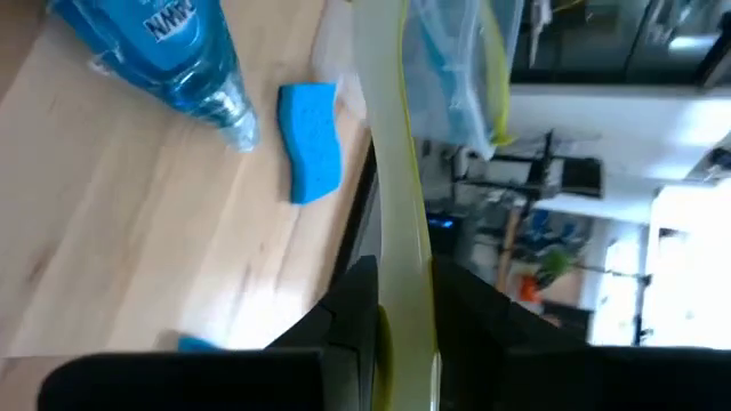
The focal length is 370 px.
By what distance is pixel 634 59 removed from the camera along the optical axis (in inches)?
141.88

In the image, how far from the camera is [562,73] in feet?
13.697

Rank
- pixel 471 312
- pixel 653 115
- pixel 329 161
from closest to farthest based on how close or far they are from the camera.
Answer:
pixel 471 312
pixel 329 161
pixel 653 115

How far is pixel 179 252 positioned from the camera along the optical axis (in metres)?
0.244

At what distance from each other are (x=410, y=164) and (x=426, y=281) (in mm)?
34

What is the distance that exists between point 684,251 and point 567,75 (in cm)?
218.7

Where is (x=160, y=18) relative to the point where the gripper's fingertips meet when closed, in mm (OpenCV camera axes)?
(-109, -106, 61)

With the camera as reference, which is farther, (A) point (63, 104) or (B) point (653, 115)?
(B) point (653, 115)

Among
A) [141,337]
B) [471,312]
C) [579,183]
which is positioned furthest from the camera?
[579,183]

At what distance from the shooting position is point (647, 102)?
347.4cm

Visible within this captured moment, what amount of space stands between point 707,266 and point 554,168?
1850 mm

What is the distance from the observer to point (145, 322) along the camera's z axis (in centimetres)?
23.0

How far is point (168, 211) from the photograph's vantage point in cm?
23.3

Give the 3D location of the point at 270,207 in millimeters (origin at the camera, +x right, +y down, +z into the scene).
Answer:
(-89, 0, 320)

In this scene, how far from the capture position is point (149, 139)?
0.214 m

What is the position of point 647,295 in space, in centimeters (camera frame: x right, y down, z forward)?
(275.0, 88.6, 368.7)

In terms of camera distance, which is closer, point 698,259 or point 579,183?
point 579,183

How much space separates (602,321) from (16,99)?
4.577 meters

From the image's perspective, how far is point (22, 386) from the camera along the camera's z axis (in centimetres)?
17.7

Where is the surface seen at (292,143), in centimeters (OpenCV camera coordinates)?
(-6.8, -5.4, 31.5)

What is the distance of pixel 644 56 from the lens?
3.544 meters

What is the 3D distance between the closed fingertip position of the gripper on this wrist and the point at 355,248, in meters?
0.345

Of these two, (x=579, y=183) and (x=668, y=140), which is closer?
(x=579, y=183)

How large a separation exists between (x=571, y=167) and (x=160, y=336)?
3.468m

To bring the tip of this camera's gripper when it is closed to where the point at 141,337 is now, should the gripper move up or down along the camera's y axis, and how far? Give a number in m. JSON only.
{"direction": "down", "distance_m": 0.063}

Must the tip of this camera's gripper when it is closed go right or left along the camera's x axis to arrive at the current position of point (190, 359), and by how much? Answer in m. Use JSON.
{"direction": "left", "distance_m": 0.028}

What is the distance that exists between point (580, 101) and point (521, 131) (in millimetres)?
785
